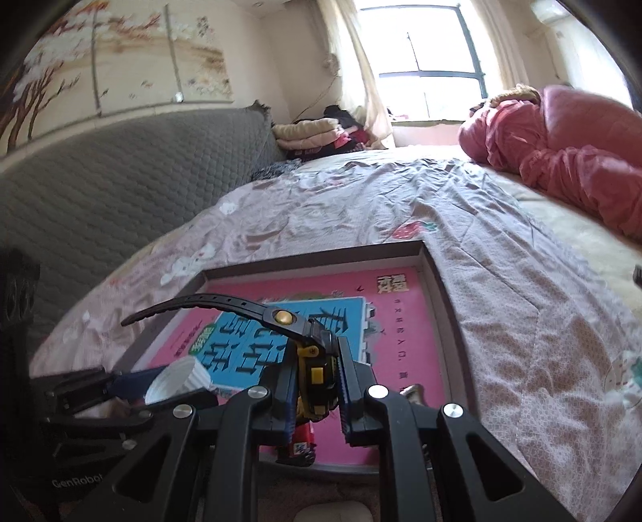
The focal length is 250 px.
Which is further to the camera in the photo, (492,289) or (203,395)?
(492,289)

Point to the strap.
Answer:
[209, 303]

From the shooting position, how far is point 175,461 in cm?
4.4

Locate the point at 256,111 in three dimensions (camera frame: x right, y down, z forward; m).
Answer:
(-0.483, -1.326, 1.546)

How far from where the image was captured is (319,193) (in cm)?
64.5

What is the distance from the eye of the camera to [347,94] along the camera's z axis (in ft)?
6.74

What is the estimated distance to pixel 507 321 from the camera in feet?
0.54

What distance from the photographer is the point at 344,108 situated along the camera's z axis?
2153mm

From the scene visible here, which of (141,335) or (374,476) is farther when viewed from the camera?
(141,335)

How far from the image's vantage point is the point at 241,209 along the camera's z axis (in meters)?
0.68

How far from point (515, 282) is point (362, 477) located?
9.42 inches

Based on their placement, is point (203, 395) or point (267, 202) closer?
point (203, 395)

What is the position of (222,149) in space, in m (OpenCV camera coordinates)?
(-0.530, -0.726, 1.154)

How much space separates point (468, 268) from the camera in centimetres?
24.3

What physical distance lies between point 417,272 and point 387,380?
0.450ft

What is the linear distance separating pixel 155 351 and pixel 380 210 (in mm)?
441

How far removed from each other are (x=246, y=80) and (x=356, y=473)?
254.9 cm

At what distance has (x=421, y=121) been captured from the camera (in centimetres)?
214.6
